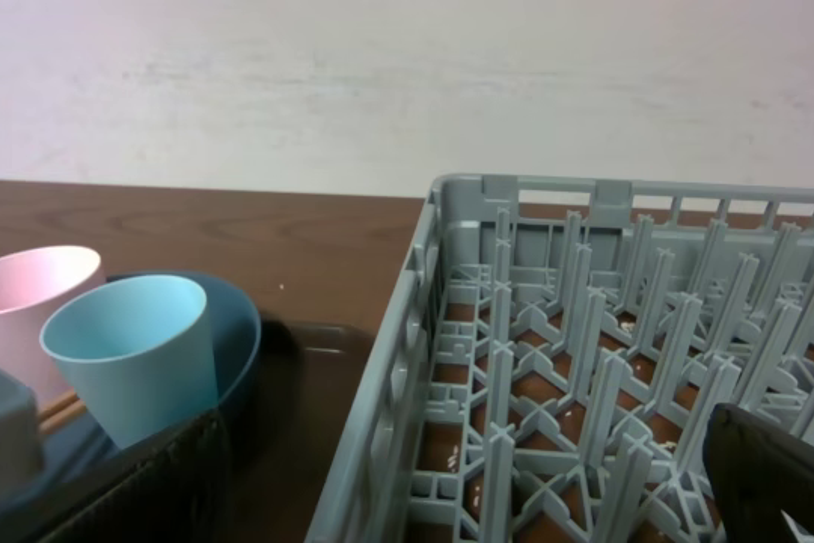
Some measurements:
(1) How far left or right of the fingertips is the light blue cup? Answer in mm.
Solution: Left 194 millimetres
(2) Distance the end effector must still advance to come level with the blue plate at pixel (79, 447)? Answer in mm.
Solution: 141 millimetres
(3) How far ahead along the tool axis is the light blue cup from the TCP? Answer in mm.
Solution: 169 millimetres
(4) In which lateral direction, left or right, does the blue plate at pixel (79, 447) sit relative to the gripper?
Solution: Left
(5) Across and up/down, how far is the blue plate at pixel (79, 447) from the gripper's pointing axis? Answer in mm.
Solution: Left 220 millimetres, then down 141 millimetres
